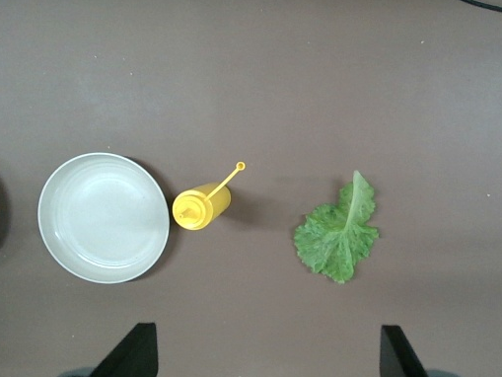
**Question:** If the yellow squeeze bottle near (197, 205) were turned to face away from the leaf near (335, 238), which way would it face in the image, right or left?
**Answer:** Left.

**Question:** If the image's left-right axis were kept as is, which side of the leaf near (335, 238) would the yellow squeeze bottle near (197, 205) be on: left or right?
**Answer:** Left.

